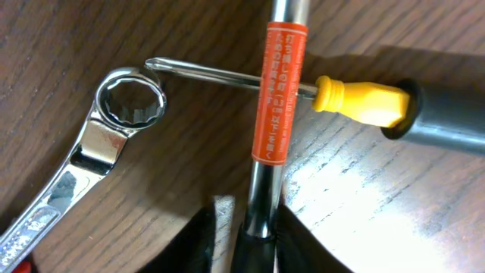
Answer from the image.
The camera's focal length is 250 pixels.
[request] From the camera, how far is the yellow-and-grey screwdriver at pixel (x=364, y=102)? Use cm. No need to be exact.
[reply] 7 centimetres, roughly.
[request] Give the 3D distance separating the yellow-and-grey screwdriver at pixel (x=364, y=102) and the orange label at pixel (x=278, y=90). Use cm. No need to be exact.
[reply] approx 2 centimetres
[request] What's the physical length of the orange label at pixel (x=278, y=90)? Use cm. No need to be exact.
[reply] It measures roughly 4 centimetres.
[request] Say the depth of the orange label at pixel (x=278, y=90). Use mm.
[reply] 64 millimetres, roughly.
